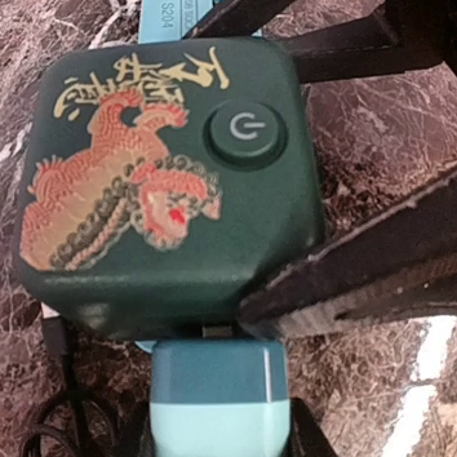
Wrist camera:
Operator: For a 100 mm opening, is the square dark green socket block narrow enough?
Robot: yes
Operator: What depth does the camera see the square dark green socket block at? (in mm) Digits only.
Robot: 72
